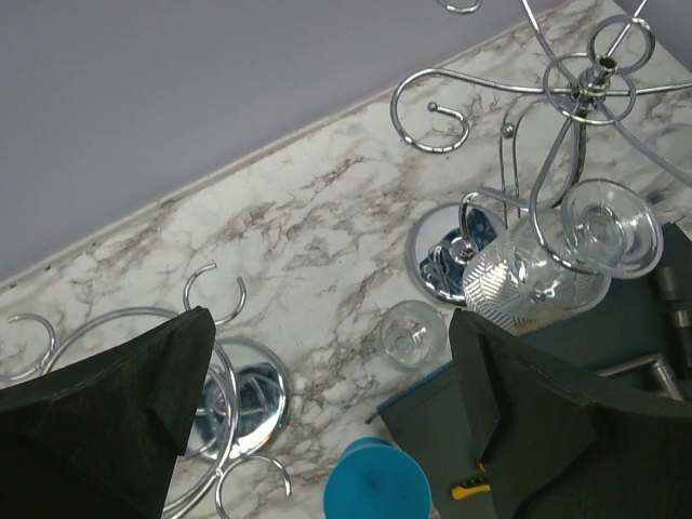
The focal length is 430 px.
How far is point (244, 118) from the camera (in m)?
0.56
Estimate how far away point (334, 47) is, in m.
0.54
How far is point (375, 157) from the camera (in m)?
0.62
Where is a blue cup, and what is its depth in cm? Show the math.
Location: (375, 481)
Endpoints: (329, 478), (426, 478)
Size in the image = 426 − 329 = 97 px
Real size ≈ 7.9 cm
Distance from the camera = focal length × real size / size in the image = 430 × 7.9 / 97 = 35.0 cm
